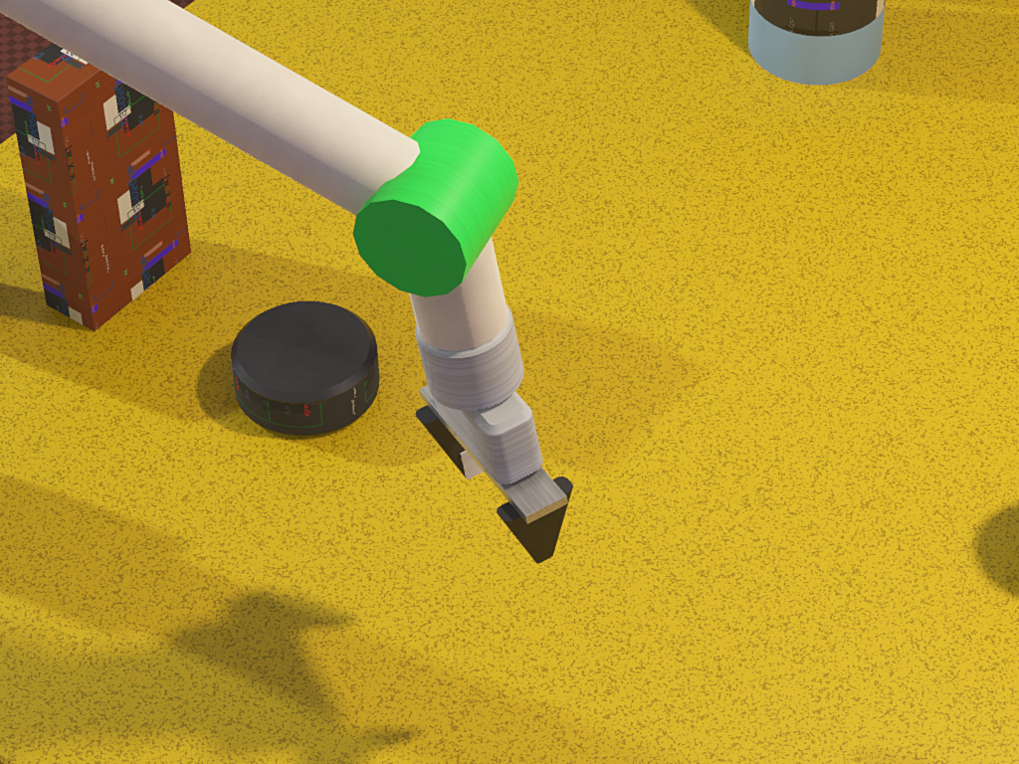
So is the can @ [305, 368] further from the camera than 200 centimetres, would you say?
No.
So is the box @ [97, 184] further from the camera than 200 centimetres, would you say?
No.
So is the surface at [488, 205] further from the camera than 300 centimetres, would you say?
No.
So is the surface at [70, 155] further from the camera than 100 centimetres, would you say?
Yes.
